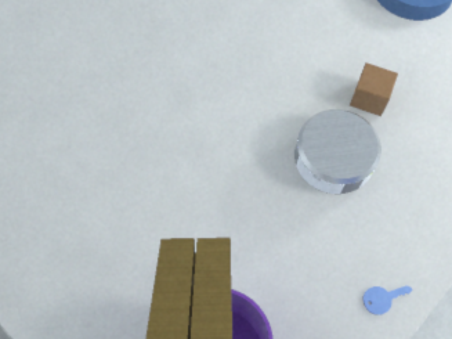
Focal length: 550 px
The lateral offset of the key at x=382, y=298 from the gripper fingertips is 15.7 centimeters to the right.
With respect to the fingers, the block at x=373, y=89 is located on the right.
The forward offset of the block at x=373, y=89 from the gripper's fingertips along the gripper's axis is 40.1 centimeters.
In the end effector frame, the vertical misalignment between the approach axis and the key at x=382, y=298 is 25.9 centimeters down.
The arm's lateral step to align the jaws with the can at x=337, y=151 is 12.2 centimeters to the right.
